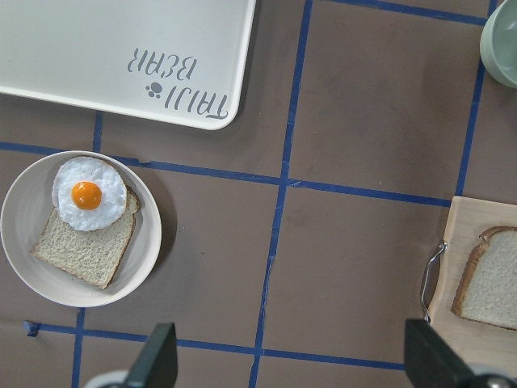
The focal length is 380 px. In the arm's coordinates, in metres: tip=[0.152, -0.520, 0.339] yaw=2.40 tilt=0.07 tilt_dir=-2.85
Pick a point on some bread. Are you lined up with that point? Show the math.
Bread: pixel (485, 298)
Going straight down, the gripper lands at: (261, 224)
Error right in the picture ≈ 0.293 m
Error up in the picture ≈ -0.104 m
Picture right, in the arm's axes = (cos(yaw), sin(yaw)) = (cos(2.40), sin(2.40)) = (-0.737, 0.675)
Picture up, in the arm's axes = (-sin(yaw), cos(yaw)) = (-0.675, -0.737)
Move = error right × picture right + error up × picture up = 0.293 × (-0.737, 0.675) + (-0.104) × (-0.675, -0.737) = (-0.146, 0.274) m
Target = tip + move = (0.152, -0.520) + (-0.146, 0.274) = (0.006, -0.246) m
Distance to move = √((-0.146)² + 0.274²) = 0.310 m
Lined up (within 0.02 m)? 0.310 ≥ 0.02, so no
